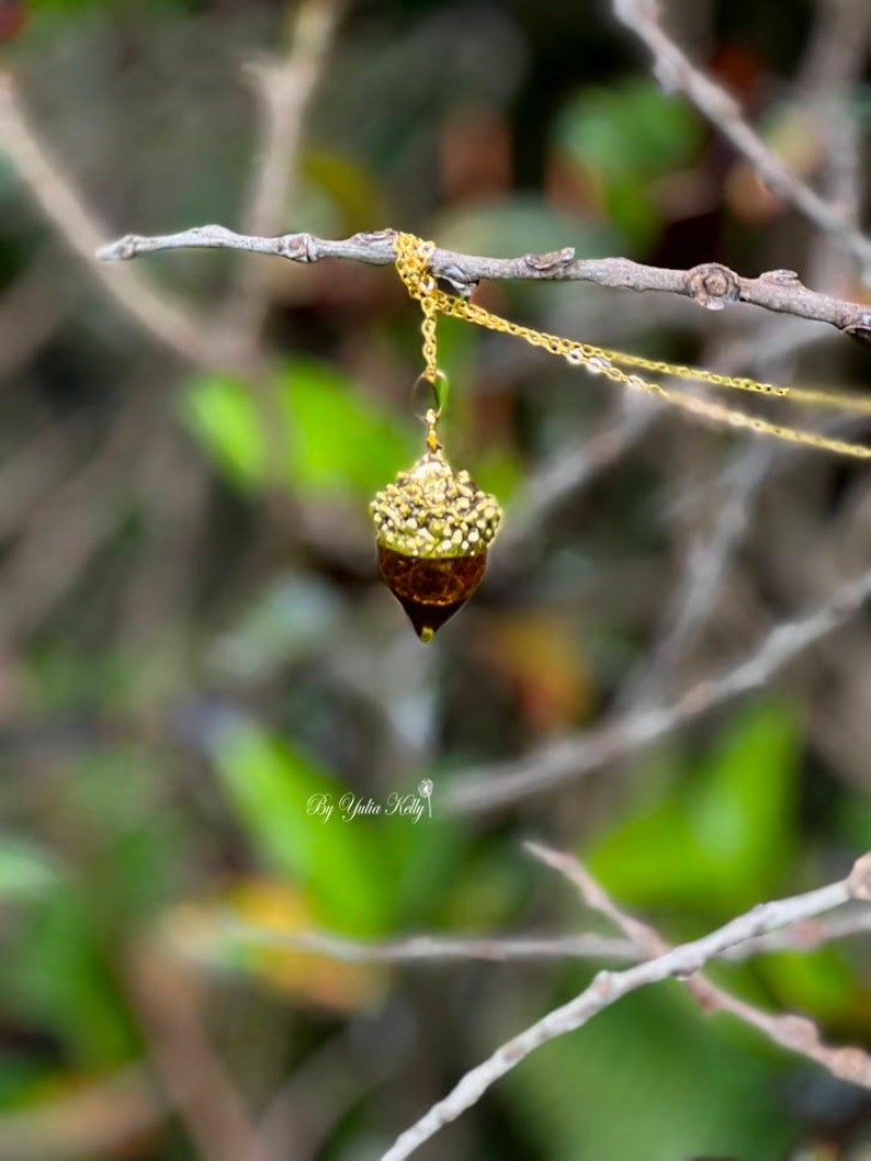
What depth does the camera see the thin twig at <439, 947> at, in cm?
27.6

